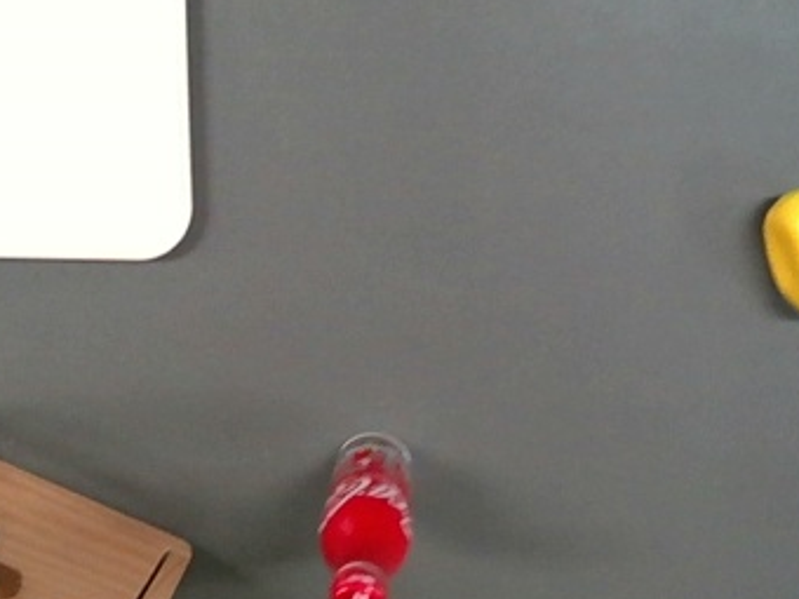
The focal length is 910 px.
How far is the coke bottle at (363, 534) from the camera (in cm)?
51.4
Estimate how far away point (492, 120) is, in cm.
57.0
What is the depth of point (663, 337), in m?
0.601
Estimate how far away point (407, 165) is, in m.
0.576
